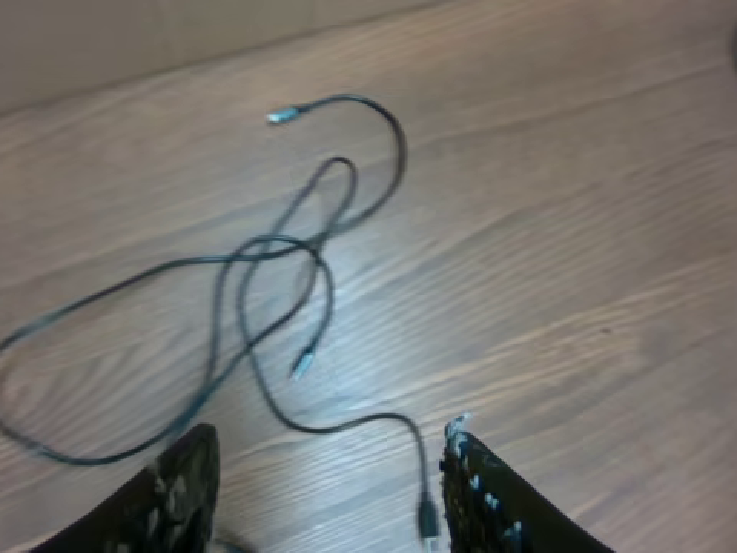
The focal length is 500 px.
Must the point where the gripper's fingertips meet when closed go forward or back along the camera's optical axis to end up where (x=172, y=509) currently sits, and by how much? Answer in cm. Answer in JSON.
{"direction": "back", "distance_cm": 2.7}

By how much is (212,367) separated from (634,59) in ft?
1.924

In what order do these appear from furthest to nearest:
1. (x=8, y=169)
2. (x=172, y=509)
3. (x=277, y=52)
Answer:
1. (x=277, y=52)
2. (x=8, y=169)
3. (x=172, y=509)

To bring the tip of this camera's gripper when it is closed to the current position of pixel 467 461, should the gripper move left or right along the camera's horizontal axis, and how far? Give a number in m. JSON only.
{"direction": "right", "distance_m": 0.023}

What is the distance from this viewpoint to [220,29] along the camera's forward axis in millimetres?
474

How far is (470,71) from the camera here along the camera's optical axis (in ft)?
1.828

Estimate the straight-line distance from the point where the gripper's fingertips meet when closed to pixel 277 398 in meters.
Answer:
0.366

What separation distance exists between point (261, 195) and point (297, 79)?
136mm

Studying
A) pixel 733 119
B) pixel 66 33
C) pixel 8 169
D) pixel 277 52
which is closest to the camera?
pixel 66 33

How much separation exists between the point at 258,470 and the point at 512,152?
16.04 inches

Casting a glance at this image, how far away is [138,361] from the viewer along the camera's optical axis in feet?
1.412

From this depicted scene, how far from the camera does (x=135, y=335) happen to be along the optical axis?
435mm

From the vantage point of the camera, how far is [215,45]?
49.2cm

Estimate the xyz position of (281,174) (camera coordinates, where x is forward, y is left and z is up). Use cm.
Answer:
(49.2, 8.7, 10.1)

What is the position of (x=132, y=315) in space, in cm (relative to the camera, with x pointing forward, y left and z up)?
(43.8, 21.3, -3.5)

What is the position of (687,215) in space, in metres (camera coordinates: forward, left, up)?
(0.563, -0.348, 0.066)

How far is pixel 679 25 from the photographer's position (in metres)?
0.624

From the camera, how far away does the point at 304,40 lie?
20.88 inches

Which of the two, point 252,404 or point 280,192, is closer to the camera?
point 252,404

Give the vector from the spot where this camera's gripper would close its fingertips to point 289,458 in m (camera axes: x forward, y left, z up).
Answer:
(0.340, 0.063, -0.127)

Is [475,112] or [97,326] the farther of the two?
[475,112]

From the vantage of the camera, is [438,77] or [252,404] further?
[438,77]

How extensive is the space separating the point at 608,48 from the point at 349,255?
404mm

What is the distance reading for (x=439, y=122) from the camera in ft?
1.760

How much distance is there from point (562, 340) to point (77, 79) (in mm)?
533

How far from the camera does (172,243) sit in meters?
0.459

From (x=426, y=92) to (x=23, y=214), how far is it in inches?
16.43
